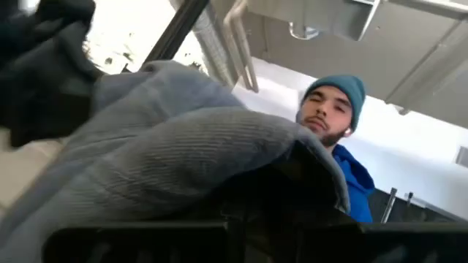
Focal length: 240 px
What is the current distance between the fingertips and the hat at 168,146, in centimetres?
4.8 cm
